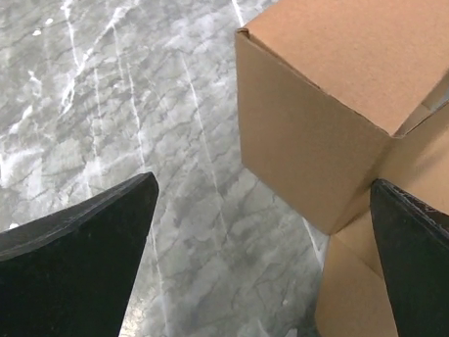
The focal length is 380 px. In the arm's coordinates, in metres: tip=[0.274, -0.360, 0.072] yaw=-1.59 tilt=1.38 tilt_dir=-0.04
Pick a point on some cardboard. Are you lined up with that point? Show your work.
Cardboard: at (341, 62)
Spot straight below the gripper: (251, 225)
Gap right in the image ~ 0.021 m
Gap up in the image ~ 0.025 m
Image right, in the arm's axes = (cos(yaw), sin(yaw)) = (cos(-1.59), sin(-1.59)) = (-0.019, -1.000)
Image up, in the arm's axes = (-sin(yaw), cos(yaw)) = (1.000, -0.019)
Move = gap right * image right + gap up * image up = 0.021 * (-0.019, -1.000) + 0.025 * (1.000, -0.019) = (0.025, -0.021) m
Goal = tip + move = (0.274, -0.360) + (0.025, -0.021) = (0.299, -0.381) m
Length of the move = sqrt(0.025**2 + (-0.021)**2) = 0.033 m
Lined up (within 0.02 m)? 0.033 >= 0.02, so no
